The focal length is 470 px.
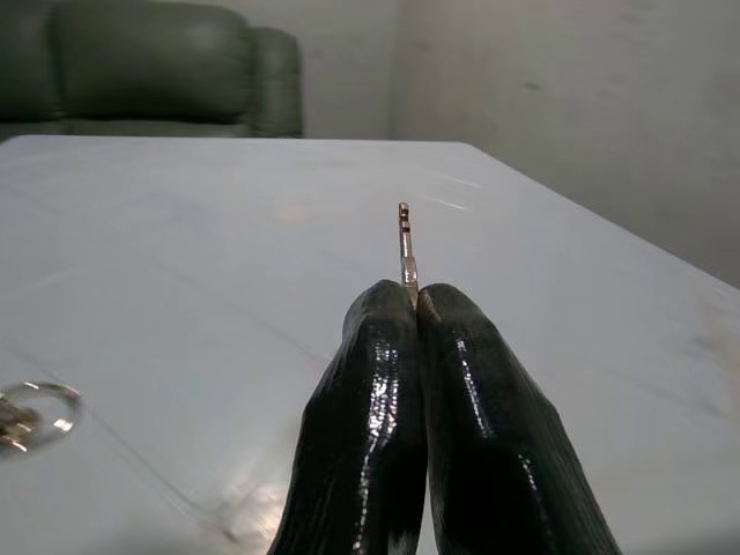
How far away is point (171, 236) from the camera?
16.39 inches

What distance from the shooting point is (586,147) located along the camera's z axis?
2.737 feet

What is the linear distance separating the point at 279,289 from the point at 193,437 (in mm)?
146

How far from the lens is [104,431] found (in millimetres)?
216

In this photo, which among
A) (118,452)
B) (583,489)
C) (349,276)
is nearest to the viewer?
(583,489)

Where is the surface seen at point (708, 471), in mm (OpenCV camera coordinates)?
(164, 95, 226)

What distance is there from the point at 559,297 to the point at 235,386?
0.26 metres

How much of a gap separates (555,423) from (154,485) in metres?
0.19

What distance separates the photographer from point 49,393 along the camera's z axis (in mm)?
235

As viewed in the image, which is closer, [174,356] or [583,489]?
[583,489]

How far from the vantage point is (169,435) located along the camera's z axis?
218mm

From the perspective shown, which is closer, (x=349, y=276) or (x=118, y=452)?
(x=118, y=452)

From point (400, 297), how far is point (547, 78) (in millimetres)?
933

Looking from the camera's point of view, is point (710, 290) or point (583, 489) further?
point (710, 290)

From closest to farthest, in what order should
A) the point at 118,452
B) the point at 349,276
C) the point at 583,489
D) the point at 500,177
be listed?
the point at 583,489 < the point at 118,452 < the point at 349,276 < the point at 500,177

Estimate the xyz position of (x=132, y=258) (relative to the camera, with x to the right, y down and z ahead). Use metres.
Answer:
(-0.189, -0.013, 0.375)

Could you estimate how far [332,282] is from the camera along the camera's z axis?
0.36m

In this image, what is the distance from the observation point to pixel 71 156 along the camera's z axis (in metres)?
0.81

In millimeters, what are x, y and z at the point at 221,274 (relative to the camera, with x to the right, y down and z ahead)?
(-114, 0, 363)

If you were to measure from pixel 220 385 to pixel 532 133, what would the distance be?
83.7 cm

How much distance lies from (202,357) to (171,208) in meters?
0.26

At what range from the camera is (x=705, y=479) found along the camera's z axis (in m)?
0.22

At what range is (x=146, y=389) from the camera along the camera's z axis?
0.24 metres
